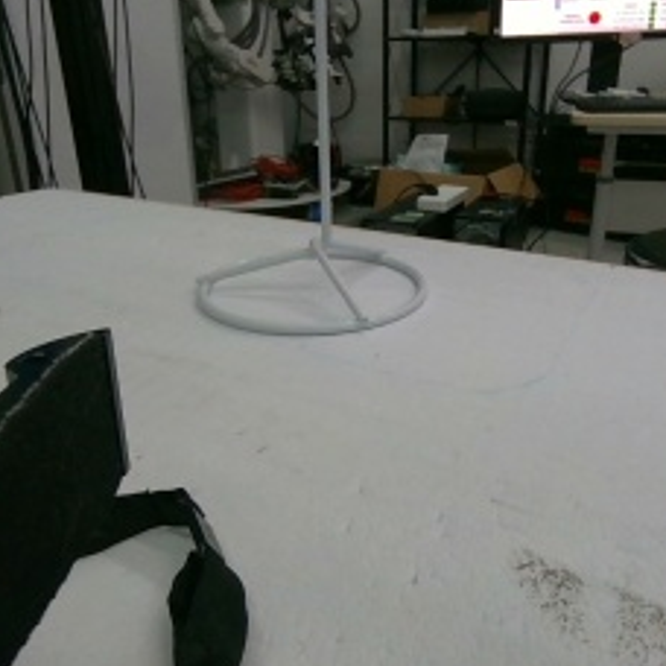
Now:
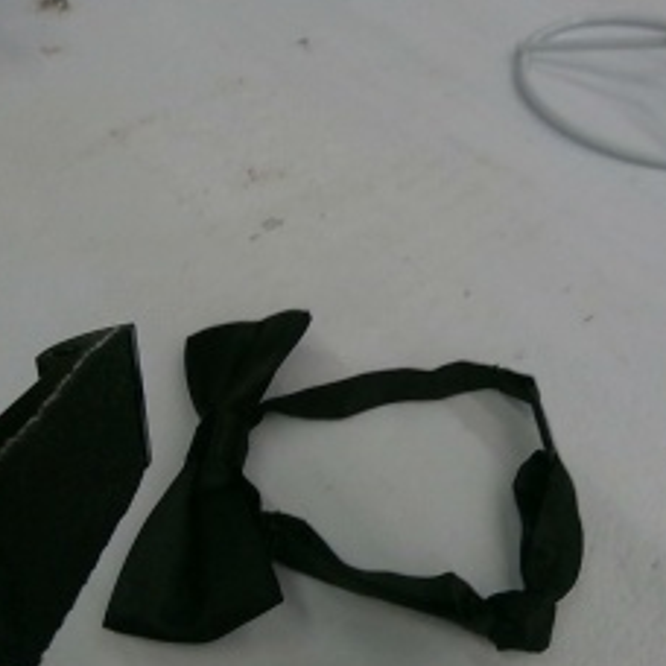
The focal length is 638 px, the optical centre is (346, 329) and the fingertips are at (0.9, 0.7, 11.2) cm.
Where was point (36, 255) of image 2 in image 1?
out of view
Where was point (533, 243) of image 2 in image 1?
[209, 405]
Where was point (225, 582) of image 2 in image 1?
out of view
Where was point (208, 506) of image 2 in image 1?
out of view
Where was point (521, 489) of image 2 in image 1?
[175, 602]
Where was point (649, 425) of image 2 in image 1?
[325, 517]
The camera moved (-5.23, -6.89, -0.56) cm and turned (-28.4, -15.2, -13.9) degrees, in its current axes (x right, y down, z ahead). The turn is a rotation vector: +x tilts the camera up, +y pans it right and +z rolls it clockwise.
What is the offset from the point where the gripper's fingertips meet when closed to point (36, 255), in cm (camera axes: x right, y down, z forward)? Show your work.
In image 1: out of view, so can't triangulate
Depth by eye ≈ 24.7 cm
Right of the camera = (x - centre x) * depth / focal length = (36 - 346) * 24.7 / 638 = -12.0 cm
Down from the camera = (y - centre y) * depth / focal length = (255 - 329) * 24.7 / 638 = -2.9 cm
From the fingertips = (right, down, depth) - fingertips = (-12.0, -2.9, 24.7) - (0.9, 0.7, 11.2) = (-12.9, -3.6, 13.5) cm
Would the fingertips close on that exact spot? no
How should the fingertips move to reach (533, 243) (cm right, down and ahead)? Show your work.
In image 1: (209, 405)
Lens distortion: small
With the camera's turn undone = (209, 405) rotated by (28.4, 15.2, 13.9) degrees = (404, 63)
Parallax in y = 63 - 243 = -180 px
Pixels from centre = 63 - 329 = -266 px
Depth = (focal length * move down - pixels from centre * move ahead) / parallax = (638 * (-6.89) - (-266) * (-0.56)) / (-180) = (-4395.82 - 148.96) / (-180) = -4544.78 / (-180) = 25.2 cm
Right of the camera = (x - centre x) * depth / focal length = (533 - 346) * 25.2 / 638 = 7.4 cm
Down from the camera = (y - centre y) * depth / focal length = (243 - 329) * 25.2 / 638 = -3.4 cm
From the fingertips = (right, down, depth) - fingertips = (7.4, -3.4, 25.2) - (0.9, 0.7, 11.2) = (6.5, -4.1, 14.0) cm
Would the fingertips close on that exact spot? no
